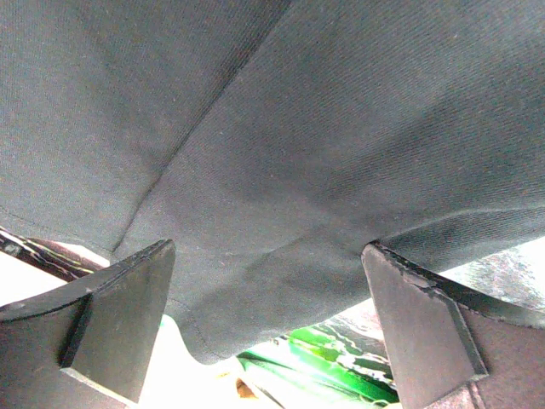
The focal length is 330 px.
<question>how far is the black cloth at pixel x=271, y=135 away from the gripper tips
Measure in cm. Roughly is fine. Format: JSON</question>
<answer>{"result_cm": 6}</answer>
